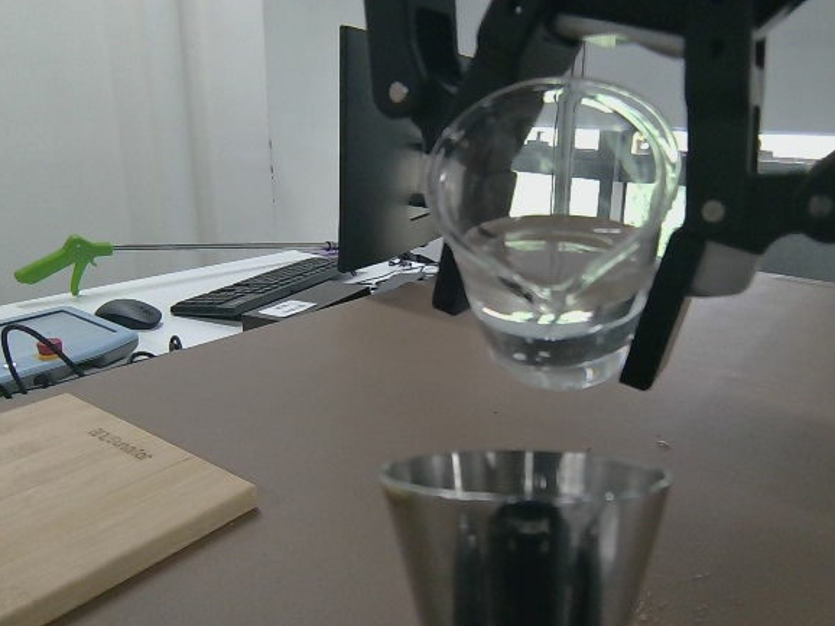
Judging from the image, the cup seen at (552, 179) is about 0.08 m long.
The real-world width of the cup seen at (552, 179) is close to 0.05 m.
